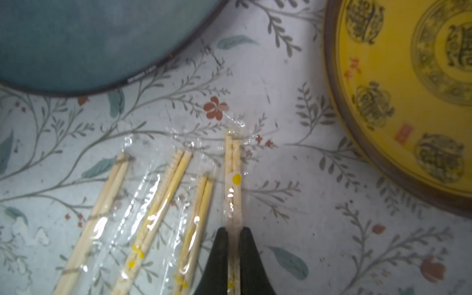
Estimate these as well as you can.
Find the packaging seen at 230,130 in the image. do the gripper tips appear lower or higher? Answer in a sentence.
In the image, the gripper tips appear lower than the packaging seen at 230,130.
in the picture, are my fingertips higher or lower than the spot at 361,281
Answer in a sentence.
In the picture, the fingertips appear higher than the spot at 361,281.
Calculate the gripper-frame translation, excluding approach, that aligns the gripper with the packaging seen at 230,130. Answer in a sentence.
Pointing the fingers straight at the packaging seen at 230,130 calls for a shift of 0.003 meters to the left and 0.050 meters up.
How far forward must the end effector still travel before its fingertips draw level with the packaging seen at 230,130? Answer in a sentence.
Ignoring sideways offset, the packaging seen at 230,130 is ahead of the fingertips along the approach axis by 0.031 meters.
